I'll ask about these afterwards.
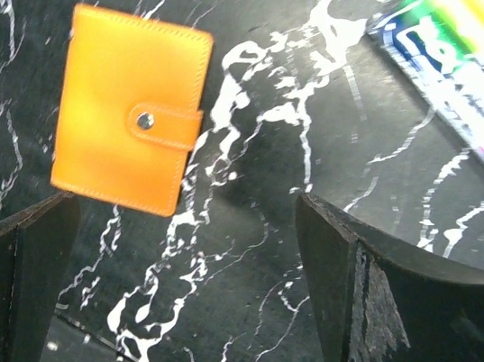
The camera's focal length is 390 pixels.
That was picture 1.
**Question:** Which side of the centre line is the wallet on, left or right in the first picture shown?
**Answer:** Left.

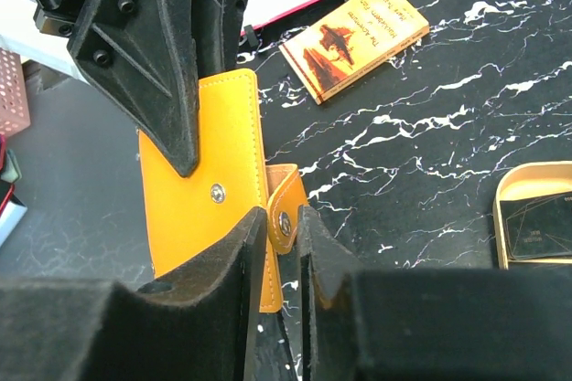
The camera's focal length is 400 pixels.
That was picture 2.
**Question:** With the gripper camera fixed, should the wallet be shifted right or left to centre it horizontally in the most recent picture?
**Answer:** Right.

